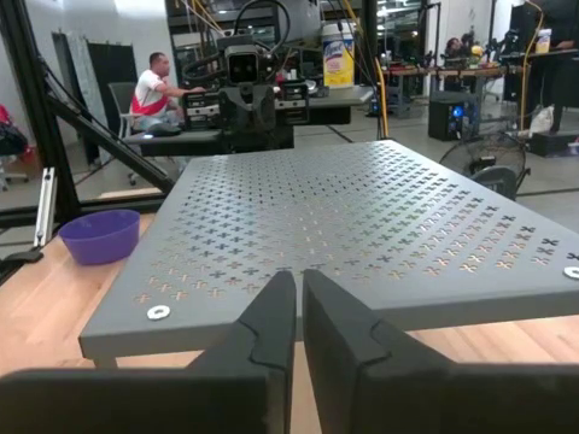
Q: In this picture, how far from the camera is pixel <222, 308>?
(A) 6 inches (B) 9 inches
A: A
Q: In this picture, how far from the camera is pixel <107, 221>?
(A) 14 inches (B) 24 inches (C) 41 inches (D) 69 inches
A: B
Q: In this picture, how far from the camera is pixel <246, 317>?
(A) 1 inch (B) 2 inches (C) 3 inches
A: C
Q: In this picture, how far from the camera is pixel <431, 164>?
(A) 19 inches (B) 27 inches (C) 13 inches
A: C
